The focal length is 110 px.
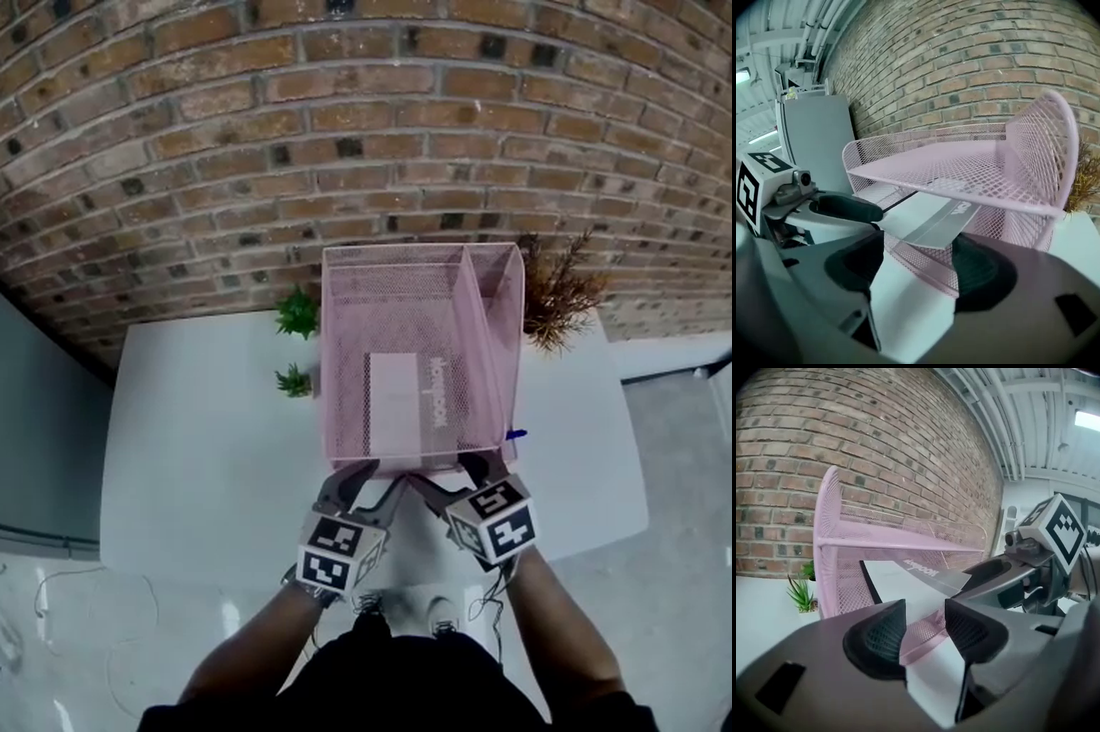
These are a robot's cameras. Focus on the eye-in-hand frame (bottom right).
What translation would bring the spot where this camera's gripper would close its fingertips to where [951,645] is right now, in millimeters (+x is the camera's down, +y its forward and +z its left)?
(185, 96, -66)

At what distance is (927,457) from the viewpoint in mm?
486

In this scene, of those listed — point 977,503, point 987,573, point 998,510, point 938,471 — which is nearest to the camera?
point 987,573

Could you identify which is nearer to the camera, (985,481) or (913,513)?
(913,513)

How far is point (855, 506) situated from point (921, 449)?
46.6 centimetres

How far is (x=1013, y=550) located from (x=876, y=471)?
50.9 centimetres

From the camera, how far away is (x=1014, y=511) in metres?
1.501

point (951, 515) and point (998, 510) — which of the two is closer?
point (951, 515)

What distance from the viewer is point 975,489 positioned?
0.924 metres

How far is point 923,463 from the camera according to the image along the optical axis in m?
0.489

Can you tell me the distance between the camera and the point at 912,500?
52.0 centimetres

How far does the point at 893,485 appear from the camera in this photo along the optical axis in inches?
17.01

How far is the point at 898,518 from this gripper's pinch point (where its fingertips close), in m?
0.452

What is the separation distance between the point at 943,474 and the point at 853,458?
530 millimetres

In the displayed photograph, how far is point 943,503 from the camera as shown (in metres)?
0.672

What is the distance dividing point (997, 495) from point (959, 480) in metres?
1.409

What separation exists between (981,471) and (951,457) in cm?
62.9

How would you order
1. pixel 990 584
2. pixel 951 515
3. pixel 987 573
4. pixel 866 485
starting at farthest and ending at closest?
pixel 951 515
pixel 866 485
pixel 987 573
pixel 990 584

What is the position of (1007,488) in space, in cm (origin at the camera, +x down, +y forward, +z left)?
(-134.6, 170.9, -193.3)

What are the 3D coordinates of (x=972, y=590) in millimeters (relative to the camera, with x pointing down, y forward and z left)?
(43, 101, -57)

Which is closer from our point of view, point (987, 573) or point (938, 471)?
point (987, 573)

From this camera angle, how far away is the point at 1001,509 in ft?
5.958

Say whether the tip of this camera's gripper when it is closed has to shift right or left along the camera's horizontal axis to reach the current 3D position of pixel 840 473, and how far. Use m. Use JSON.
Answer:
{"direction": "left", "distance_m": 0.296}

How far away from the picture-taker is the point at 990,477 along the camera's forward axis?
3.768 feet

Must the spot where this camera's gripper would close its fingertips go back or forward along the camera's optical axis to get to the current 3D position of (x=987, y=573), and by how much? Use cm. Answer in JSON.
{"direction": "forward", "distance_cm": 3.8}

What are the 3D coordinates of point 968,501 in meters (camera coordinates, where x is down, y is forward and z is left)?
(-0.441, 0.874, -0.457)

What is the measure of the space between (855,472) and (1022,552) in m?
0.521
